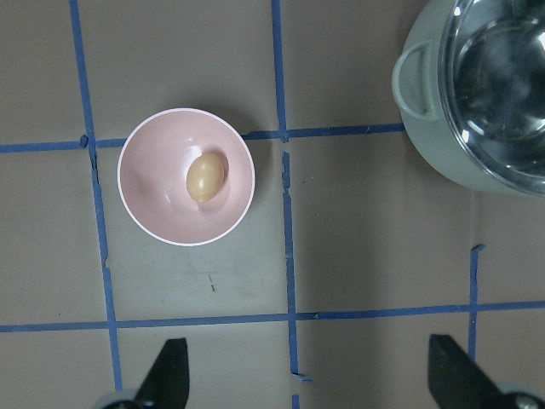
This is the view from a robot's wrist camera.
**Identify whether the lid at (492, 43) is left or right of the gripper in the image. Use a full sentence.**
With the gripper as reference, the lid at (492, 43) sits to the right.

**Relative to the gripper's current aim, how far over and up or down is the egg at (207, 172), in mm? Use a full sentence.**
Aiming the tool tip at the egg at (207, 172) without moving forward requires 93mm to the left and 62mm up.

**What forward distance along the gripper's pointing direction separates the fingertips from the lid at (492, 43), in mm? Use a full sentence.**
Depth-wise, along the approach, the lid at (492, 43) lies in front of the fingers by 295mm.

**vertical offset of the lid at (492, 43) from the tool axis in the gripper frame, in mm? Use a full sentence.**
The up/down move of the end effector in its own frame that lines it up with the lid at (492, 43) is 203mm up.

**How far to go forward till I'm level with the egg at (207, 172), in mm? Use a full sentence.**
Looking down the gripper's axis, the fingertips are behind the egg at (207, 172) by 304mm.

